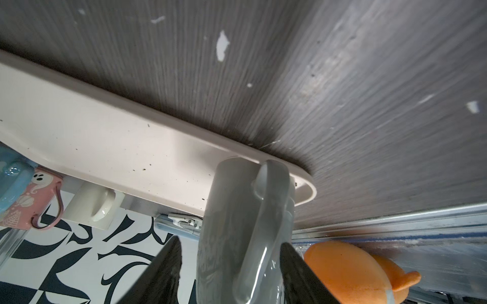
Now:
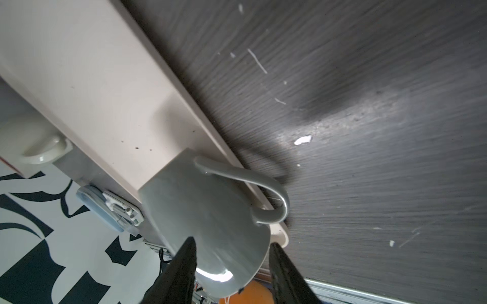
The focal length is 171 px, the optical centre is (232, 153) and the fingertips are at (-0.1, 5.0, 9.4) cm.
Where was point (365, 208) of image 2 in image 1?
[380, 78]
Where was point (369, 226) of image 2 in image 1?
[411, 102]
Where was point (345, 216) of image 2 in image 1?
[362, 112]
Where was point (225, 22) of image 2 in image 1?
out of view
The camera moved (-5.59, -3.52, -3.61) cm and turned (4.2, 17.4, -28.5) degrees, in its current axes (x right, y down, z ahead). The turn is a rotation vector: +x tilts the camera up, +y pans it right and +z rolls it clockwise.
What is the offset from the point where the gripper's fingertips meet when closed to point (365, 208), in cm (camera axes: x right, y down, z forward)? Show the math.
Match in image 1: (380, 78)
Lens distortion: small, but non-square pixels can throw off triangulation
Depth by eye ≈ 12.9 cm
Right of the camera ≈ 10.1 cm
Down from the camera ≈ 3.9 cm
Offset = (right, down, depth) − fingertips = (10.1, 3.9, 12.9) − (-0.1, 5.0, 9.4) = (10.2, -1.1, 3.5) cm
Between the fingers? no
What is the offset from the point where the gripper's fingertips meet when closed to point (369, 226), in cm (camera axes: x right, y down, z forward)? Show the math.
Match in image 1: (411, 102)
Lens distortion: small
With the camera's turn undone = (411, 102) rotated by (-4.2, -17.4, 28.5) degrees = (327, 185)
Shift in x = 327 − 369 = -42 px
Pixels from centre = 327 − 232 = 95 px
Depth = (focal length × move right − pixels from centre × move ahead) / shift = (171 × (-5.59) − 95 × (-3.61)) / (-42) = (-955.89 − (-342.95)) / (-42) = -612.94 / (-42) = 14.6 cm
Right of the camera ≈ 11.8 cm
Down from the camera ≈ 5.8 cm
Offset = (right, down, depth) − fingertips = (11.8, 5.8, 14.6) − (-0.1, 5.0, 9.4) = (11.9, 0.8, 5.2) cm
Between the fingers? no
